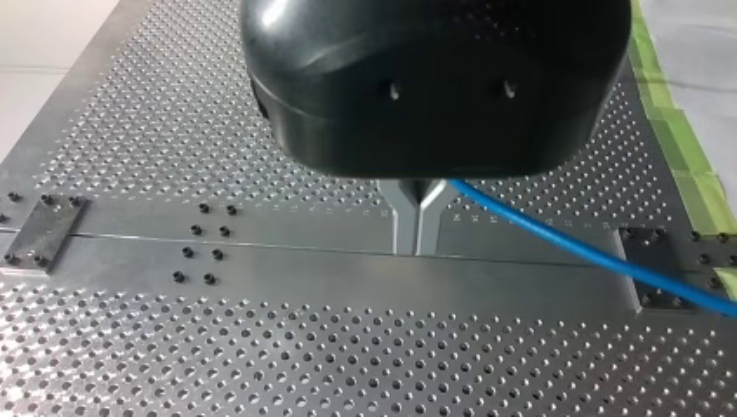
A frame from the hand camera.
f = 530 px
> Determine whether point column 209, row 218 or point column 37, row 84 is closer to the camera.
point column 209, row 218
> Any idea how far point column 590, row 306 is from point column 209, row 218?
399 mm
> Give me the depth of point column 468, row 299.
510 mm
